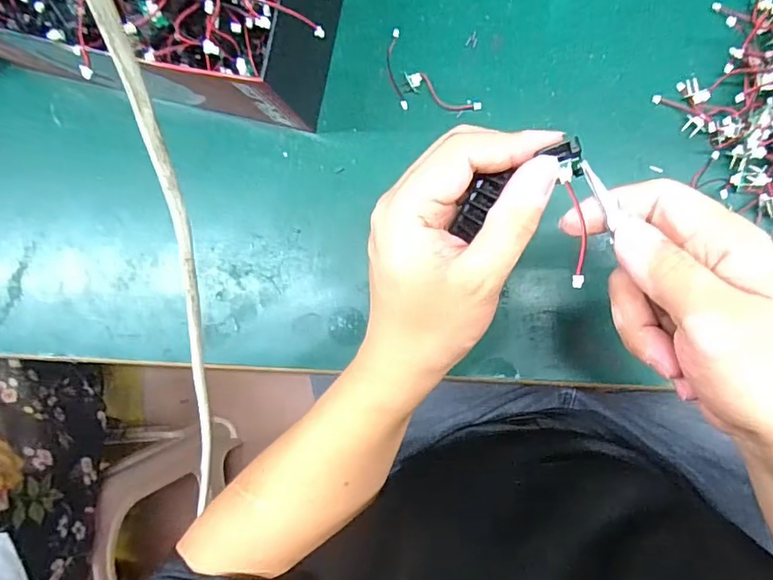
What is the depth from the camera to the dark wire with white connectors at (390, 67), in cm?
37.4
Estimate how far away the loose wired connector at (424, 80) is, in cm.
37.3
